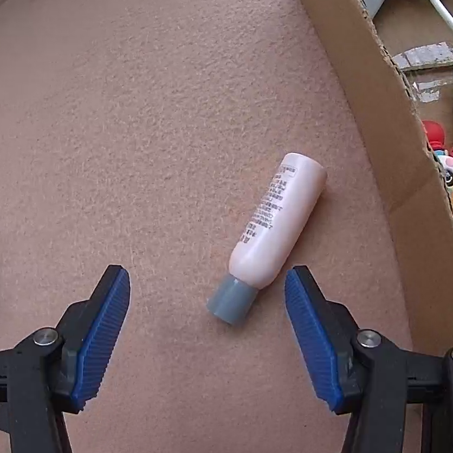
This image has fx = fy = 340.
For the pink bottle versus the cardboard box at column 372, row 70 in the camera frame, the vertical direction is down.
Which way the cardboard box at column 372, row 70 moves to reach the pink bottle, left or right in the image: left.
